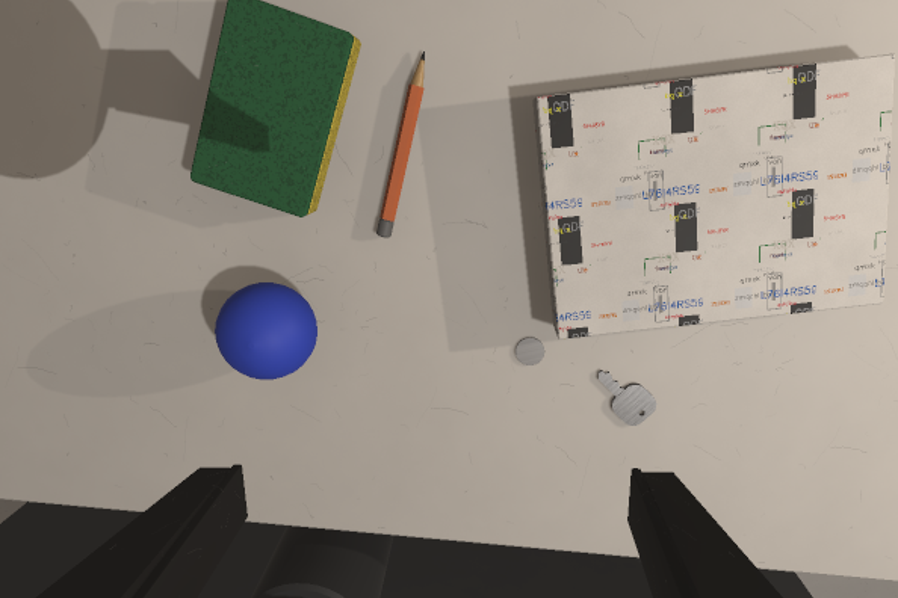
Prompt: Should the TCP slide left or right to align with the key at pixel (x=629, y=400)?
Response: That's right.

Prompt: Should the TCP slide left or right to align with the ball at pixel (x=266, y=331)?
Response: That's left.

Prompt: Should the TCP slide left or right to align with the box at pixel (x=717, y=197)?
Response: That's right.

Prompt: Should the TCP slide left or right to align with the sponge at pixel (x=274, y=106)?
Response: That's left.

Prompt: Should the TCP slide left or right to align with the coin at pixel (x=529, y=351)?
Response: That's right.

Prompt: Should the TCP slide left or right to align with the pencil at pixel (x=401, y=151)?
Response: That's left.

